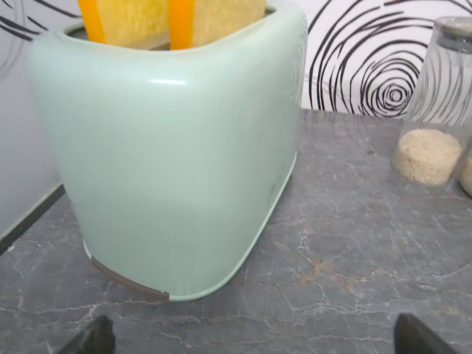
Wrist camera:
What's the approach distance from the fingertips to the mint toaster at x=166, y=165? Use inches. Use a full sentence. The mint toaster at x=166, y=165 lies ahead of the gripper tips, along the gripper axis, by 2.7in.
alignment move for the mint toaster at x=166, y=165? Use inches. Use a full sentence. For a straight-on approach to the mint toaster at x=166, y=165, shift the end effector 1.7in left and 0.7in up.
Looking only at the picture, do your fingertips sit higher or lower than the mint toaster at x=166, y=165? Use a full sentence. The fingertips are lower in the picture.
